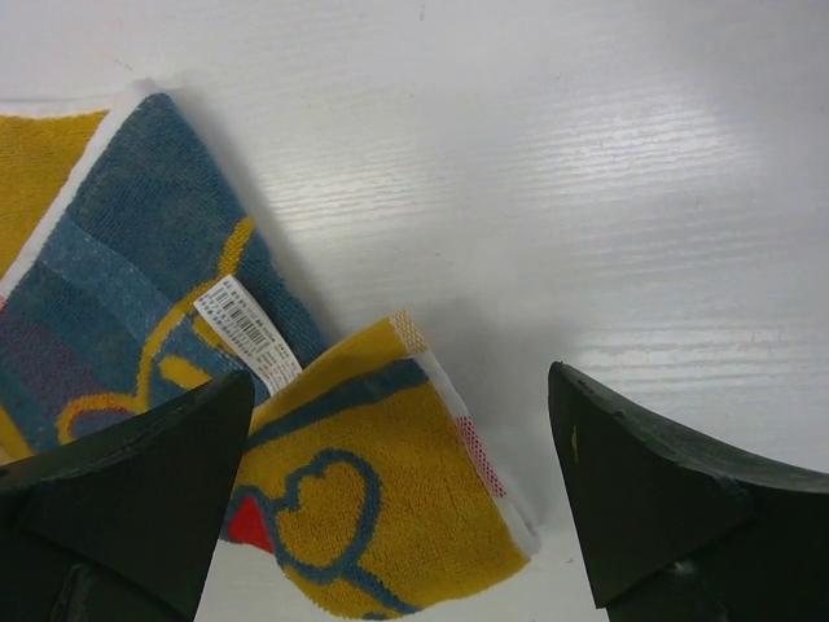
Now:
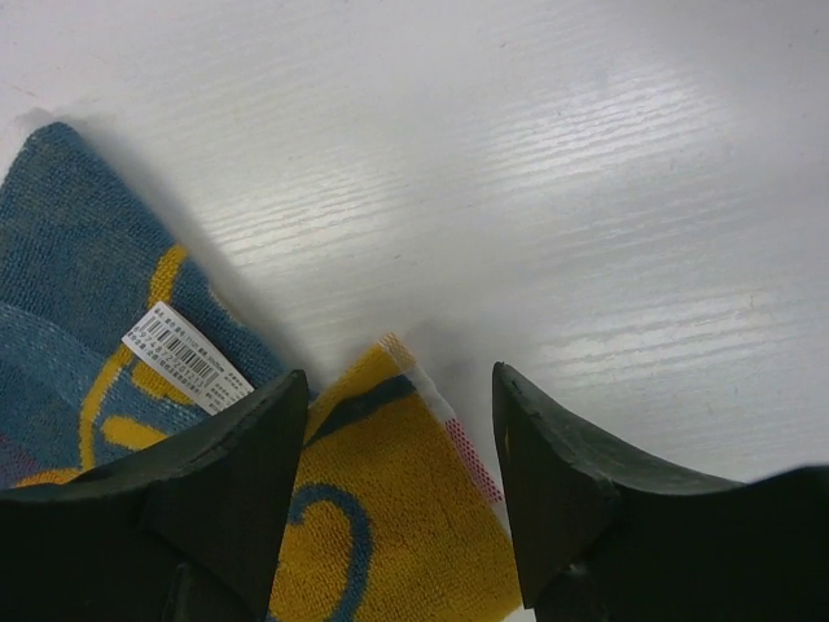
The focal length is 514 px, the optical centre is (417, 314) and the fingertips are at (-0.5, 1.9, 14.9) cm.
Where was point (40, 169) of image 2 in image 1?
[149, 128]
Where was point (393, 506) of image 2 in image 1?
[403, 475]
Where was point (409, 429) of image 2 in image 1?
[422, 416]
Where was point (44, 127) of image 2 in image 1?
[157, 94]
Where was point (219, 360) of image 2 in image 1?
[272, 332]
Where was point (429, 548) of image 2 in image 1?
[431, 517]
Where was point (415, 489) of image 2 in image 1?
[424, 465]
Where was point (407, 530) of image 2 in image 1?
[413, 498]
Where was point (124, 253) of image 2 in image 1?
[208, 213]
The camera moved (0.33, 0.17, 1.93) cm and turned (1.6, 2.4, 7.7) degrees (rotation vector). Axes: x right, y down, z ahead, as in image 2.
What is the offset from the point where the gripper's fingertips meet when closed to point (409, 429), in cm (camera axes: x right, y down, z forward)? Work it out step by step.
In image 1: (422, 416)
Lens distortion: small
Corrected for the turn = (422, 416) rotated by (-1.6, -2.4, -7.7) degrees = (415, 431)
Shift in x = 415 - 409 = 6 px, too small to triangulate
Depth: about 14.8 cm
Right of the camera = (x - centre x) * depth / focal length = (409 - 417) * 14.8 / 514 = -0.2 cm
Down from the camera = (y - centre y) * depth / focal length = (429 - 314) * 14.8 / 514 = 3.3 cm
From the fingertips = (right, down, depth) - fingertips = (-0.2, 3.3, 14.8) - (-0.5, 1.9, 14.9) = (0.3, 1.4, -0.1) cm
Is that point where the fingertips would close? yes
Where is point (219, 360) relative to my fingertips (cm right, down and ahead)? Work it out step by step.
In image 1: (272, 332)
Lens distortion: small
Corrected for the turn = (272, 332) rotated by (-1.6, -2.4, -7.7) degrees = (253, 368)
Shift in x = 253 - 219 = 34 px
Pixels from centre = 253 - 417 = -164 px
Depth = (focal length * move right - pixels from centre * move ahead) / shift = (514 * 0.33 - (-164) * 1.93) / 34 = (169.62 - (-316.52)) / 34 = 486.14 / 34 = 14.3 cm
Right of the camera = (x - centre x) * depth / focal length = (219 - 417) * 14.3 / 514 = -5.5 cm
Down from the camera = (y - centre y) * depth / focal length = (360 - 314) * 14.3 / 514 = 1.3 cm
From the fingertips = (right, down, depth) - fingertips = (-5.5, 1.3, 14.3) - (-0.5, 1.9, 14.9) = (-5.0, -0.6, -0.6) cm
Is that point where the fingertips would close? no
